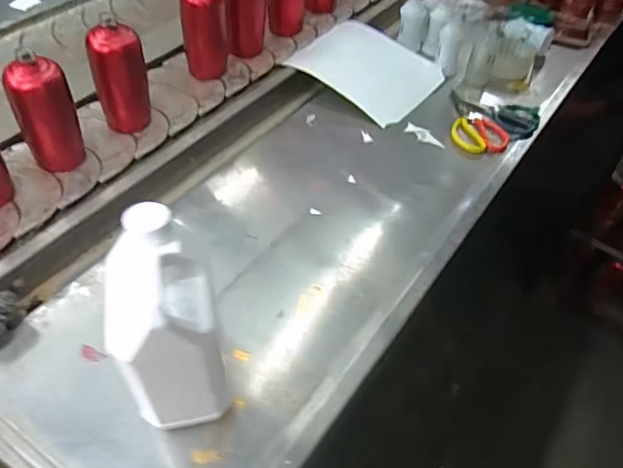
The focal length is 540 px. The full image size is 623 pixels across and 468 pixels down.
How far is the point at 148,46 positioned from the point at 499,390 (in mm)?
1225

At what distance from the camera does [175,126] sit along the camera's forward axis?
0.958m

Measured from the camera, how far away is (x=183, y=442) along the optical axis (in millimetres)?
621

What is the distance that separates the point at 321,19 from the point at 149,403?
3.255 feet

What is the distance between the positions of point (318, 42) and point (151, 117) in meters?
0.455

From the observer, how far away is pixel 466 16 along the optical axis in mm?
1413

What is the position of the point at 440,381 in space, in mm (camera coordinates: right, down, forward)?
(359, 415, 1469)

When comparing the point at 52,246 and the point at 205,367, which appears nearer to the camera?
the point at 205,367

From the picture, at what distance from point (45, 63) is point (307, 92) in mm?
528

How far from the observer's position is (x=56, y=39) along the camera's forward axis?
3.687 feet

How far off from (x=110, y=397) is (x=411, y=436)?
996 mm

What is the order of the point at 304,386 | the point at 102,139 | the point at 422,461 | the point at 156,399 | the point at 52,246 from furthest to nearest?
1. the point at 422,461
2. the point at 102,139
3. the point at 52,246
4. the point at 304,386
5. the point at 156,399

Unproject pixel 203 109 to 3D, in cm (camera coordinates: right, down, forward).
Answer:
(-19.9, -22.6, 100.2)

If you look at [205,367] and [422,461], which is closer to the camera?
[205,367]

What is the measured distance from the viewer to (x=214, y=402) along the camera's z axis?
1.925 feet

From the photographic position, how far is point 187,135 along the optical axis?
0.950 m

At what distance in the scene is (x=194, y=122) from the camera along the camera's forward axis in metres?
0.974

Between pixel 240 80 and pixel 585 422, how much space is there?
122.8cm

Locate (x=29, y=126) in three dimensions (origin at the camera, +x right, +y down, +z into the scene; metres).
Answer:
(-0.415, -0.156, 0.803)

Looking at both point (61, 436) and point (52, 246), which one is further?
point (52, 246)

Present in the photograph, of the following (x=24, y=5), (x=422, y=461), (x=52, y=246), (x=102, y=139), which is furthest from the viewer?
(x=422, y=461)

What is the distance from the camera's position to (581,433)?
4.533 feet

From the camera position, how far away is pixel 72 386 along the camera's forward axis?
648mm
